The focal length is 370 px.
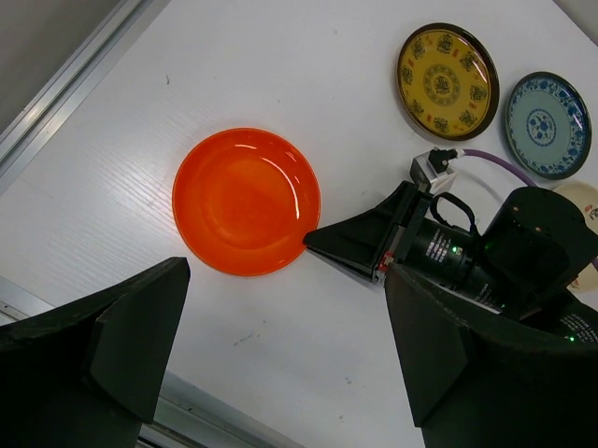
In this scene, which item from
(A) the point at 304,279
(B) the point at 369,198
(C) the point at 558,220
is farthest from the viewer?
(B) the point at 369,198

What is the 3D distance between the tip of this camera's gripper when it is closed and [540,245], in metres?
0.213

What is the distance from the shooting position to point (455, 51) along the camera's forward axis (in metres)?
0.471

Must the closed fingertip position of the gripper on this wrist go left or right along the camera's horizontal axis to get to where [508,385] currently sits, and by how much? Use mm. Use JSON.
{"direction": "right", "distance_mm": 42}

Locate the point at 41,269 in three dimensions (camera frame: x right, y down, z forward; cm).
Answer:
(-23.3, 3.8, 32.9)

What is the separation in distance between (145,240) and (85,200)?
0.066 m

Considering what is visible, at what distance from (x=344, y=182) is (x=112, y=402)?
13.98 inches

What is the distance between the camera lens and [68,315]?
0.281ft

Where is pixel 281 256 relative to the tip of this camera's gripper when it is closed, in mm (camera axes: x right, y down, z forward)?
(-12, 14, 237)

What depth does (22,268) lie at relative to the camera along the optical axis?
0.326 metres

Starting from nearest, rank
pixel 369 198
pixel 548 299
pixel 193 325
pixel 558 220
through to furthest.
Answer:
pixel 558 220, pixel 548 299, pixel 193 325, pixel 369 198

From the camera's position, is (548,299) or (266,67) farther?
(266,67)

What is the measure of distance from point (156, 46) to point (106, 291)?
347 millimetres

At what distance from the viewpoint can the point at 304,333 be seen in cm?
39.5

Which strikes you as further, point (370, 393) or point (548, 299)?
point (370, 393)

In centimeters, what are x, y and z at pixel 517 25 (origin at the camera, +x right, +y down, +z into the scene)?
(30.7, -28.5, 51.2)

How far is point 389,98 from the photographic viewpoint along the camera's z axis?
44.4 cm

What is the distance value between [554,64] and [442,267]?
1.387 feet

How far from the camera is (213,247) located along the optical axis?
0.368 metres

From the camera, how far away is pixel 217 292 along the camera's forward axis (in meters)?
0.372

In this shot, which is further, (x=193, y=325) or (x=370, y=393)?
(x=370, y=393)

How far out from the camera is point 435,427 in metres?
0.094

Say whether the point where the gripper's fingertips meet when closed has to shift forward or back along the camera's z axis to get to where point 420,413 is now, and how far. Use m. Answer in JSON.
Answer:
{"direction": "back", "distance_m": 0.044}

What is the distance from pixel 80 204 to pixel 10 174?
0.219 feet

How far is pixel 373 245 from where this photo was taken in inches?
13.73

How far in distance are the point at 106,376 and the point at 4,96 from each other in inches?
14.38

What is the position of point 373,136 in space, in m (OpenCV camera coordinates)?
(0.088, -0.107, 0.434)
